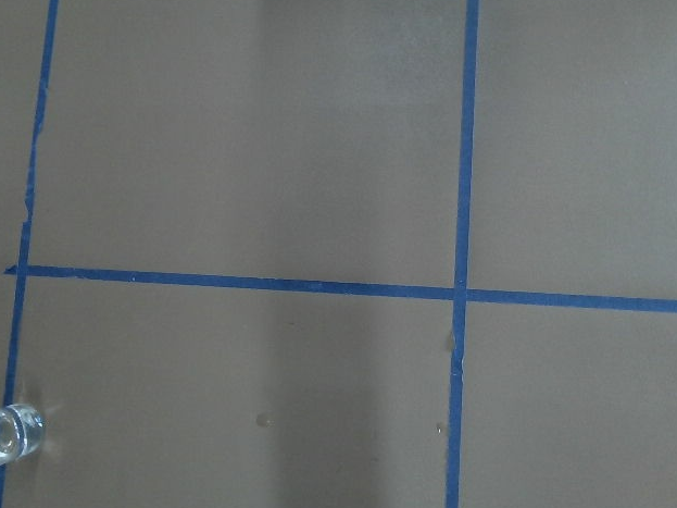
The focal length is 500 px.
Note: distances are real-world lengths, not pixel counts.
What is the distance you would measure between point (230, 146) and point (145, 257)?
12.7cm

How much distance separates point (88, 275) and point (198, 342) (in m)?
0.122

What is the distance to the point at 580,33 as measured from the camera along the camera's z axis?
1.378ft

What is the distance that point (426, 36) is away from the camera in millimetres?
437

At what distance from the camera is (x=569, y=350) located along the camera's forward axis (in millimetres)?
402

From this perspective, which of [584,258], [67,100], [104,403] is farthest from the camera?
[67,100]

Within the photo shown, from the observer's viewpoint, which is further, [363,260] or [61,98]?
[61,98]

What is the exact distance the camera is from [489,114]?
42.5 centimetres

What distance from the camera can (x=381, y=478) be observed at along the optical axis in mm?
413

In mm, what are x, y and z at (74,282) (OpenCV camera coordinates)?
(-243, 26, 462)

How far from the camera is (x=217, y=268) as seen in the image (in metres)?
0.445

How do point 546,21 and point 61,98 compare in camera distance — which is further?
point 61,98

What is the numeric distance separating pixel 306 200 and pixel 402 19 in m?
0.181

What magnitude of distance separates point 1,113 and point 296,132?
0.967 ft

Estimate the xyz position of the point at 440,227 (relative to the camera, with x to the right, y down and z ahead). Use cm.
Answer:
(8.6, -2.2, 42.3)

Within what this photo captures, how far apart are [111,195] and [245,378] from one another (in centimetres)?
20.9

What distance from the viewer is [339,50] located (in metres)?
0.446

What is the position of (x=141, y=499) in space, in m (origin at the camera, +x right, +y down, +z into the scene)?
(-0.171, 0.214, 0.437)

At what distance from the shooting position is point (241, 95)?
455 millimetres

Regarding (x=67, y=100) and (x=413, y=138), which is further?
(x=67, y=100)

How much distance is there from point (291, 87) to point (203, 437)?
12.49 inches

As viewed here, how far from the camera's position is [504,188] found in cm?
41.9

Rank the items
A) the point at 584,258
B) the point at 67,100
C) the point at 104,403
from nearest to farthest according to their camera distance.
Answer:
the point at 584,258, the point at 104,403, the point at 67,100
